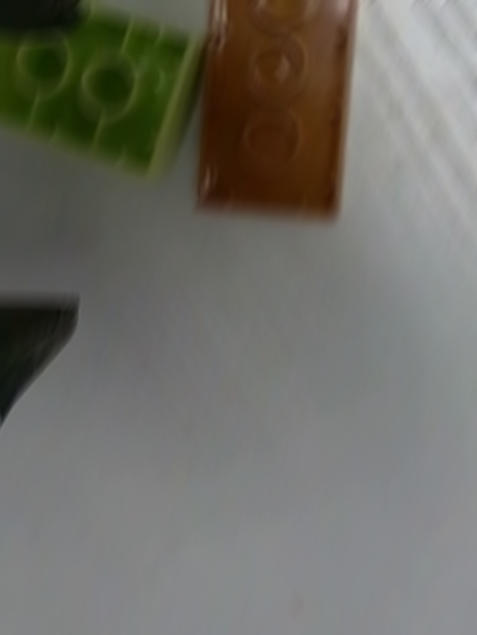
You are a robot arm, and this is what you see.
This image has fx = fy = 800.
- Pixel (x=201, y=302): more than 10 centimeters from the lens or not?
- yes
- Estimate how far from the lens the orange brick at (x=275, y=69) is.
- 17.2 centimeters
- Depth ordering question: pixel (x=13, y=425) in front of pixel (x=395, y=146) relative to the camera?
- no
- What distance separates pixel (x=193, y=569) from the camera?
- 21.5 centimeters
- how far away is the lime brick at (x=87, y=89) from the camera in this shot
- 16.5 centimeters
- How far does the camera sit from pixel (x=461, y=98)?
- 17.7 centimeters
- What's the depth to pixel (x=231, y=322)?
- 19.7 centimeters
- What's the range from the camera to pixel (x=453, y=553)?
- 20.4 centimeters
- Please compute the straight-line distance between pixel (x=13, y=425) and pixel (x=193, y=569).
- 5.9 centimeters
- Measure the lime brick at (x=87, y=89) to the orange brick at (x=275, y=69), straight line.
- 4.2 centimeters
